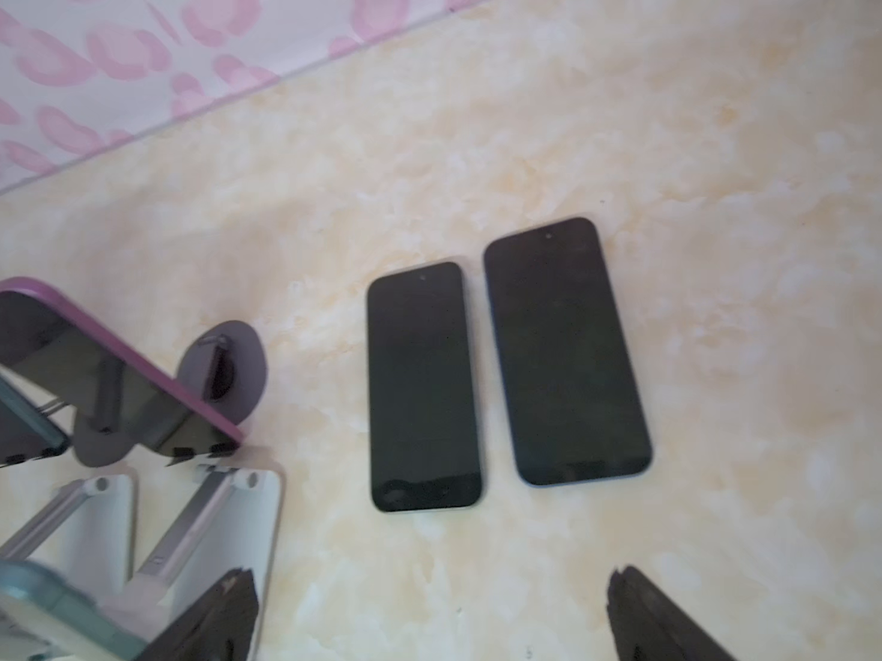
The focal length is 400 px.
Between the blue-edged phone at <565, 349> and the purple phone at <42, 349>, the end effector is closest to the blue-edged phone.
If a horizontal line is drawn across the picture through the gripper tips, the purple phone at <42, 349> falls above it.
